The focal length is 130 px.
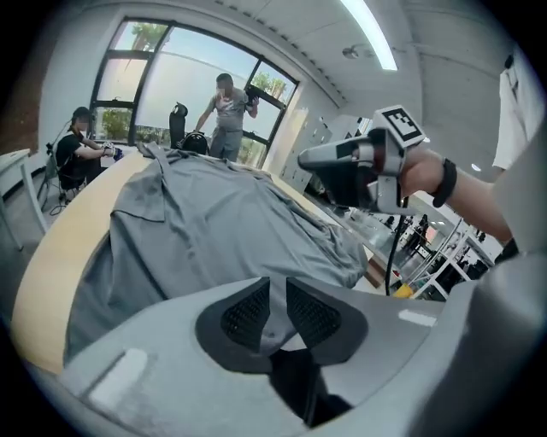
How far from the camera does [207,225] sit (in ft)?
0.85

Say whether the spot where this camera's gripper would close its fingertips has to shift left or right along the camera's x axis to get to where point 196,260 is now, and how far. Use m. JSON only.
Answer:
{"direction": "left", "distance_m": 0.137}

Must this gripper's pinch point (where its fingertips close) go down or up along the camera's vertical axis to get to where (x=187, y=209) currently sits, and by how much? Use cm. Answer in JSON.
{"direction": "up", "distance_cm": 6.7}

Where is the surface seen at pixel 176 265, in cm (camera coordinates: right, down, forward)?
(-15.2, 7.8, 16.3)

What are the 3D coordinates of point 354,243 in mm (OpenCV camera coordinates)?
(301, 109, 440)

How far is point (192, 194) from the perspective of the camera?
326mm

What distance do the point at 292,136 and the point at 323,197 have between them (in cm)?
210.2

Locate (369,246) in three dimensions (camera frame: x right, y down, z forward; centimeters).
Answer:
(186.4, 61.3, 217.3)

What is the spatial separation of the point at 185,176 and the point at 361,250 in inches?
27.31

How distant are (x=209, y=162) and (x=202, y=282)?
2.061 feet

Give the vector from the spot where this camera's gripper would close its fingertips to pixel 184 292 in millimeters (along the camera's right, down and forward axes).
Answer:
(-134, 54, 31)

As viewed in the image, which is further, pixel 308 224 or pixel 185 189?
pixel 308 224

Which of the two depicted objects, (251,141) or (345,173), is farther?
(251,141)

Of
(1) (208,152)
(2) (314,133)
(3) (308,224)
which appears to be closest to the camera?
(3) (308,224)

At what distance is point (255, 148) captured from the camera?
2590 mm

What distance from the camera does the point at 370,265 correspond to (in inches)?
71.45

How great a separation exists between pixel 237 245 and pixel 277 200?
0.32 meters

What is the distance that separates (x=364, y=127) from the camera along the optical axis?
351.2 centimetres

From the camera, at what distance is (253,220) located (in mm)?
351

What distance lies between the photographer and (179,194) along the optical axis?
296 millimetres

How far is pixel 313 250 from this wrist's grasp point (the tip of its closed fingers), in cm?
26.3

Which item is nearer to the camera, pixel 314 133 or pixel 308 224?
pixel 308 224

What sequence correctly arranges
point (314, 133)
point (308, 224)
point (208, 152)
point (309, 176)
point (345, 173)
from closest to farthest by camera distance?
point (345, 173), point (308, 224), point (208, 152), point (314, 133), point (309, 176)

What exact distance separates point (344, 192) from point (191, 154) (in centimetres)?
71.6

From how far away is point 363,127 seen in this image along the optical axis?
347.9 cm

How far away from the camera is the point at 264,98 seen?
6.323 feet

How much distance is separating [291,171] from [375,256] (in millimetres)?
2227
